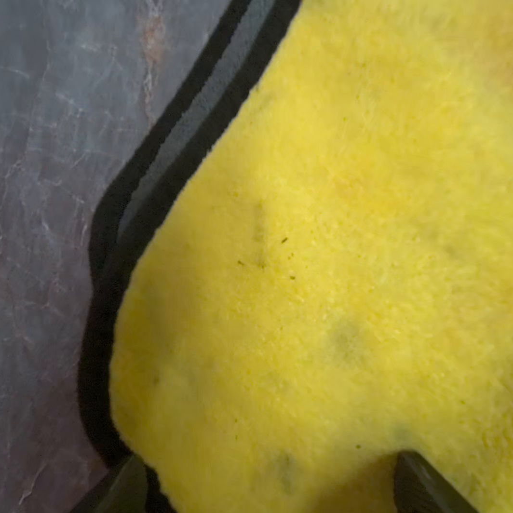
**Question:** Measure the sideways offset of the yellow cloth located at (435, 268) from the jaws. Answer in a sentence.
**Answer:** The off-center distance of the yellow cloth from the gripper centerline is 4.4 centimetres to the right.

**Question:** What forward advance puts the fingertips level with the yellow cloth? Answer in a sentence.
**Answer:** The fingertips would draw even with the yellow cloth after a forward move of 1.8 centimetres.

